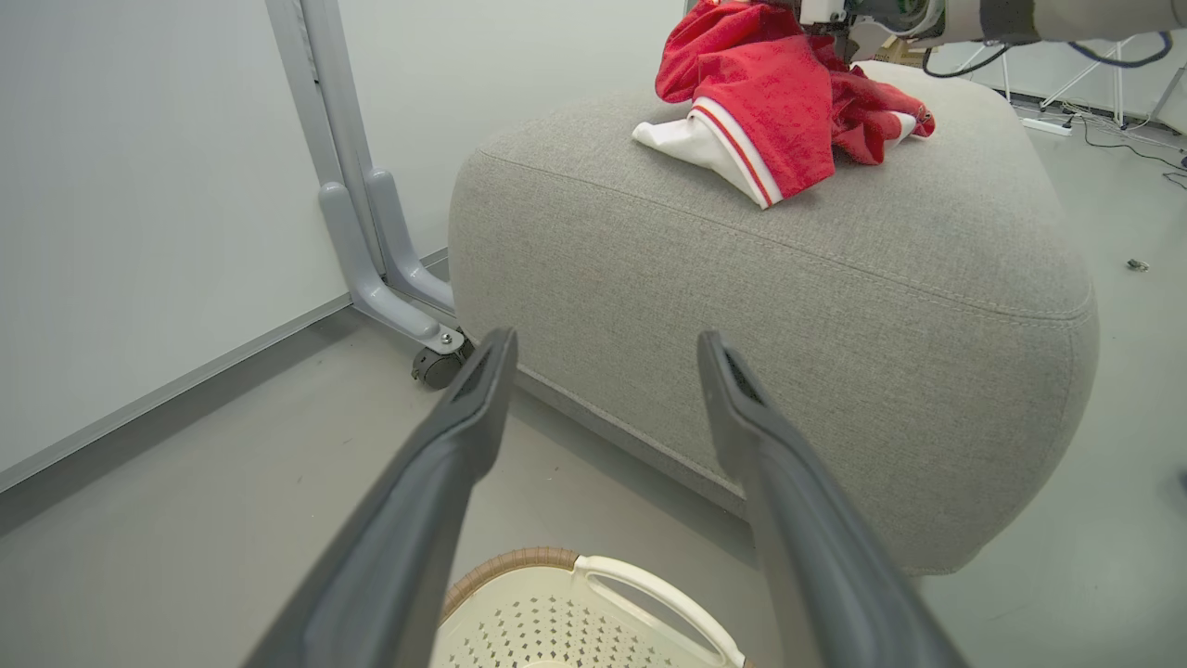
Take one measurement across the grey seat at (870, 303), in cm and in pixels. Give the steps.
Physical size ≈ 51.2 cm
Endpoints: (462, 166), (1093, 379)
Size in the image = √((1093 − 462)² + (379 − 166)²) = 666 px
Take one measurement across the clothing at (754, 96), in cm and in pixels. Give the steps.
Physical size ≈ 19.7 cm
Endpoints: (665, 49), (879, 162)
Size in the image = √((879 − 665)² + (162 − 49)²) = 242 px
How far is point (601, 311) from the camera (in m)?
0.387
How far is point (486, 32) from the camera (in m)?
0.698
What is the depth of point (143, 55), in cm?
38.9
